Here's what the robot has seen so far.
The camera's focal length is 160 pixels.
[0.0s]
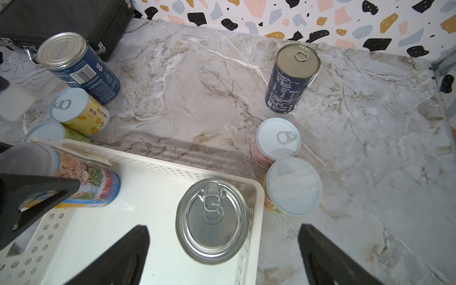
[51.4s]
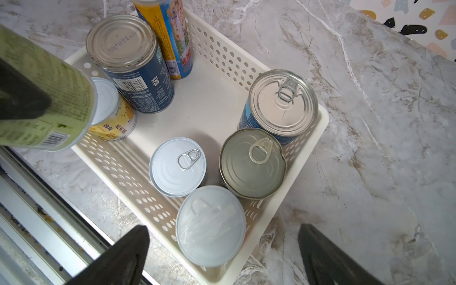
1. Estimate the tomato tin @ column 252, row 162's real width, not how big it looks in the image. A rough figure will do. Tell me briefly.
Probably around 74 mm.
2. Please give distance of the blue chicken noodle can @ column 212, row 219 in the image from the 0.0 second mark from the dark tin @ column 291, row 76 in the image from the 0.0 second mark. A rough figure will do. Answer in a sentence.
That's roughly 238 mm.
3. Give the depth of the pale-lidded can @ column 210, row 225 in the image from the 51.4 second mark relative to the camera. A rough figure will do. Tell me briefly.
About 169 mm from the camera.
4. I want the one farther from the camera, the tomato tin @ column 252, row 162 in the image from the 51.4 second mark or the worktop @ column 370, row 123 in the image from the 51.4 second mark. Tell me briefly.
The worktop.
